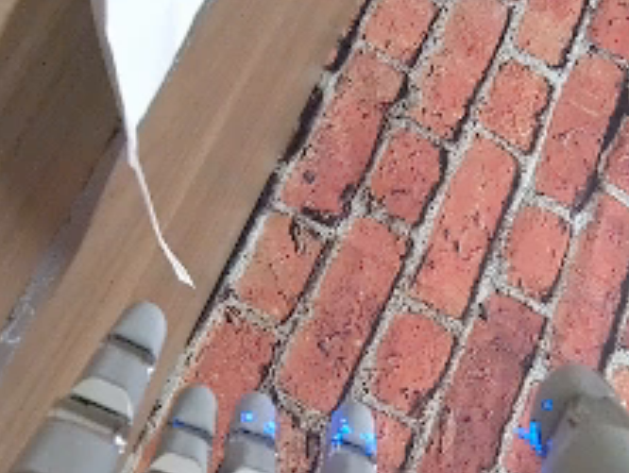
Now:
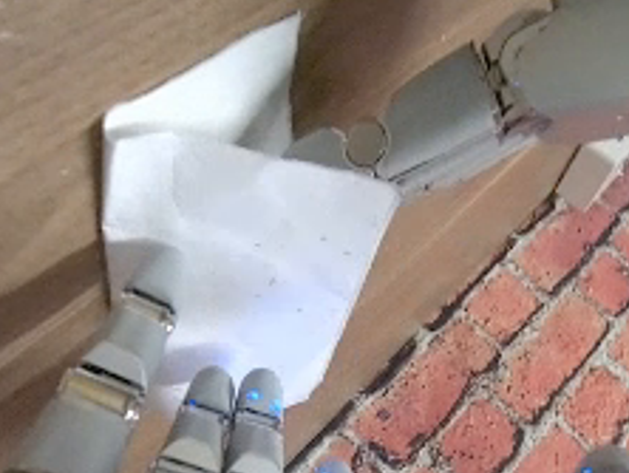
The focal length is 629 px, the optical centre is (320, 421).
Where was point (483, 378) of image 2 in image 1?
[396, 107]
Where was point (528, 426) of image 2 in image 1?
[450, 144]
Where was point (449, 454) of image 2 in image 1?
[380, 196]
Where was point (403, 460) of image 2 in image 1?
[339, 215]
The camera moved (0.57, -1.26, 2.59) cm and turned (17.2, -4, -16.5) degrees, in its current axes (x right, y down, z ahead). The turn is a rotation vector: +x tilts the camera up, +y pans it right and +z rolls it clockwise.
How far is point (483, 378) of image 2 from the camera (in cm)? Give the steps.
In image 1: (396, 107)
Lens distortion: small, but non-square pixels can throw off triangulation
Depth by eye ≈ 61.8 cm
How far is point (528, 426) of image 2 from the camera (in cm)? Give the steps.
In image 1: (450, 144)
Lens distortion: small, but non-square pixels can throw off triangulation
Depth by eye ≈ 60.4 cm
